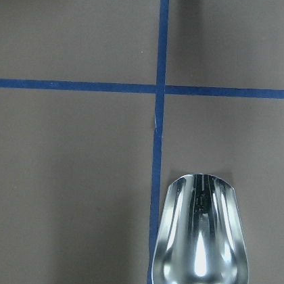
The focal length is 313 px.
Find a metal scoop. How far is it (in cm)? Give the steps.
Position in the image: (199, 249)
Edge pixels: (155, 244), (245, 244)
Apparent size = 245 - 155 = 90 px
Physical size ≈ 9.6 cm
Depth = focal length × physical size / apparent size = 313 × 9.6 / 90 = 33.4 cm
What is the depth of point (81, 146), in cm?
35.5
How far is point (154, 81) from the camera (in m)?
0.357
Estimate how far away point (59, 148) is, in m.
0.355
